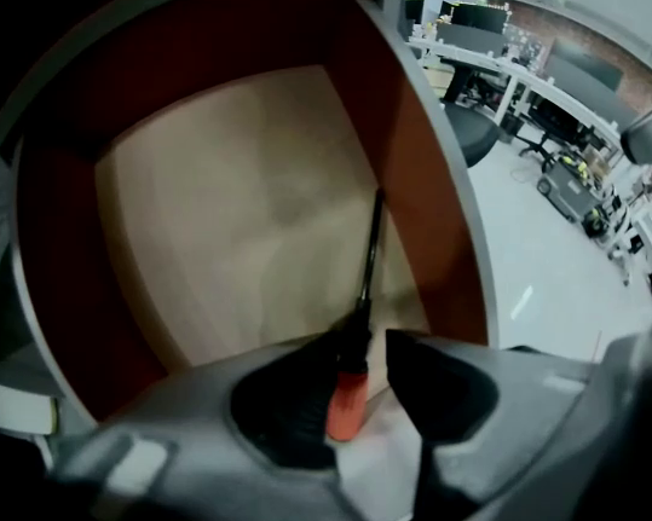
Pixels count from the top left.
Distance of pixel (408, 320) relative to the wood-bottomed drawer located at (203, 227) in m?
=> 0.140 meters
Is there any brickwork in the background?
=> Yes, there is a brick wall behind the desks.
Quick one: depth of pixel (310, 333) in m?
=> 0.108 meters
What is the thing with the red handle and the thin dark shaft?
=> A screwdriver
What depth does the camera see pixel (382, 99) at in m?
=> 0.068 meters
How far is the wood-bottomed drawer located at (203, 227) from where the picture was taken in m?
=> 0.089 meters
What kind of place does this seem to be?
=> An office or lab workspace
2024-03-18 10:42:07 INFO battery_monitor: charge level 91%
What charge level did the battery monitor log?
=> The battery monitor logged a charge level of 91%.
